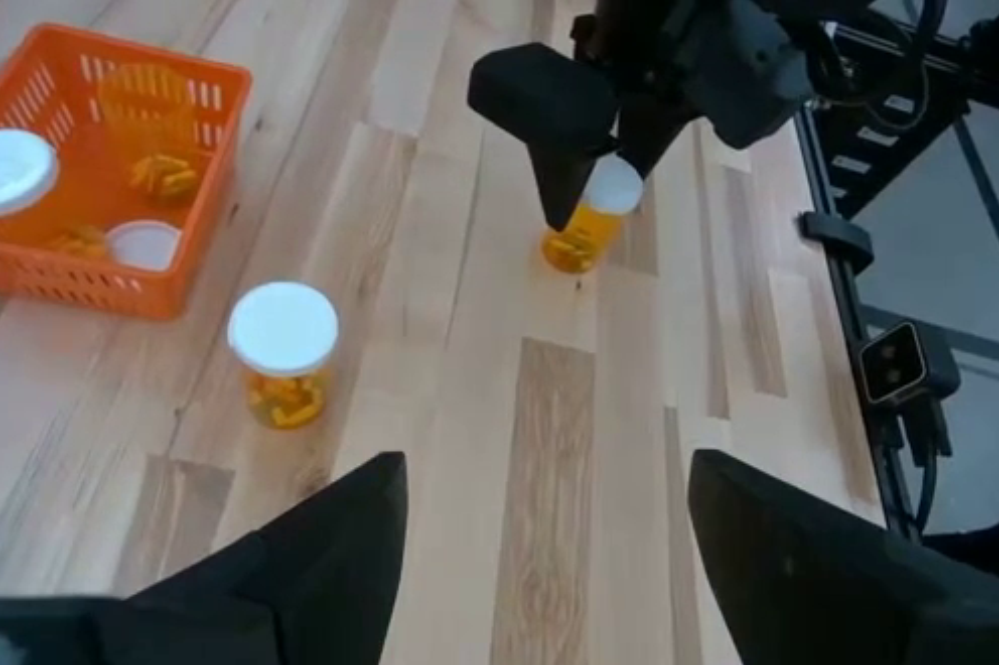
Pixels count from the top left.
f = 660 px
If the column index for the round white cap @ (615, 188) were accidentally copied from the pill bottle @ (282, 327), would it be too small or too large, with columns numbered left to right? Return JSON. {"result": "too small"}
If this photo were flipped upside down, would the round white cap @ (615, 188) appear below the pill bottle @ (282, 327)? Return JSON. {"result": "yes"}
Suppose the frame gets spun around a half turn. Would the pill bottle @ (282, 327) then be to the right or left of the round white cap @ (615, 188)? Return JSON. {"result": "right"}
